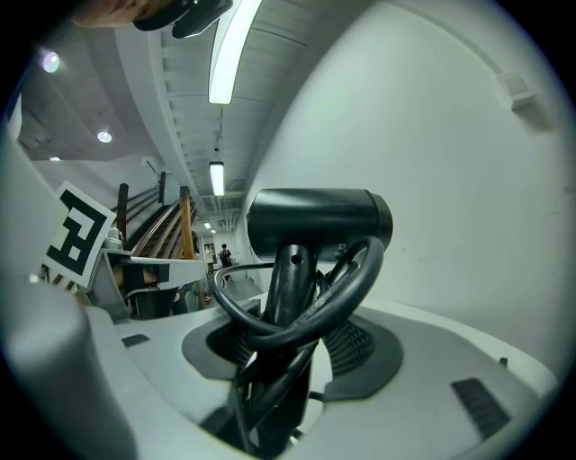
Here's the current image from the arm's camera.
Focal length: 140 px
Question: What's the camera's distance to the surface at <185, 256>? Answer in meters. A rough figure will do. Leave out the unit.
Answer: 2.11

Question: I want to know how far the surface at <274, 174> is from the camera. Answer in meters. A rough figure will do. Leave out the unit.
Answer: 1.45

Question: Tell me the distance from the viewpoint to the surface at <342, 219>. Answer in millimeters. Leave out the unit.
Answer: 101

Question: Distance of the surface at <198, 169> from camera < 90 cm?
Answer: no

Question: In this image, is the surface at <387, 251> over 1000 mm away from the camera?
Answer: no

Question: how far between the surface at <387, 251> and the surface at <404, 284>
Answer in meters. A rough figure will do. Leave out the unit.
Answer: 0.15

